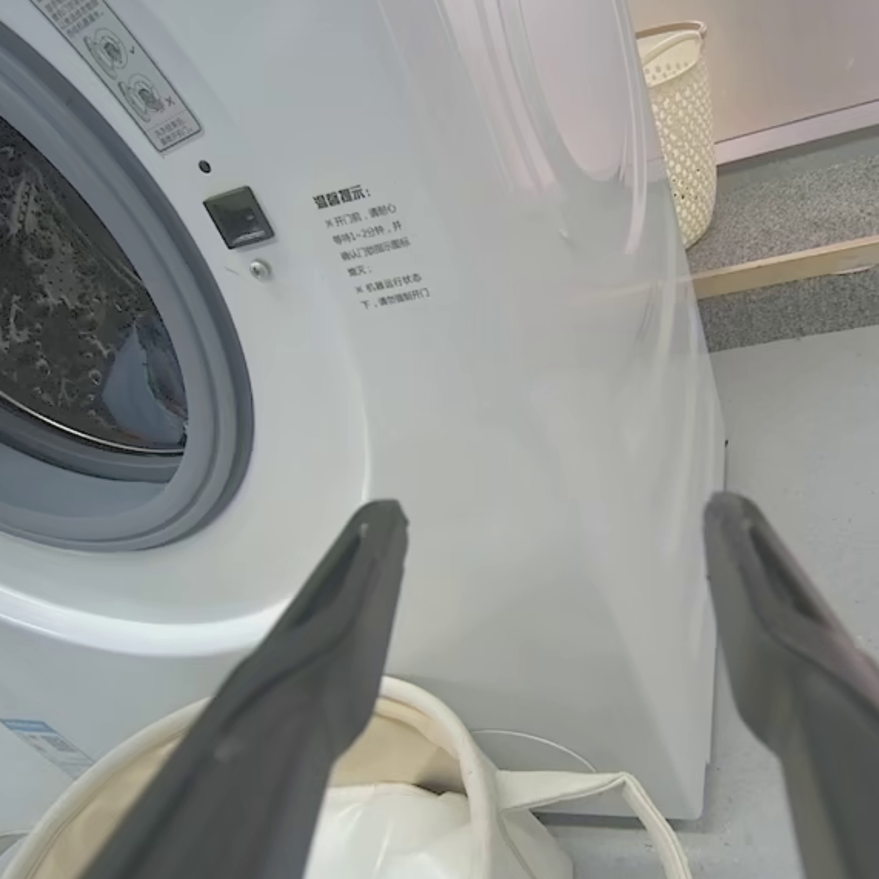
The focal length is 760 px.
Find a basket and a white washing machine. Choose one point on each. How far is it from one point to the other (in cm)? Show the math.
Basket: at (671, 42), depth ≈ 94.7 cm
White washing machine: at (123, 216), depth ≈ 32.0 cm
Difference in the image plane ≈ 50.6 cm
Depth difference = 94.7 − 32.0 = 62.7 cm
Straight-line distance = √(difference in the image plane² + depth difference²) = √(50.6² + 62.7²) = 80.6 cm
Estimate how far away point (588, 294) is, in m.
0.410
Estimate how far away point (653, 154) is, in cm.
63.5
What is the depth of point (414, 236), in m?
0.283
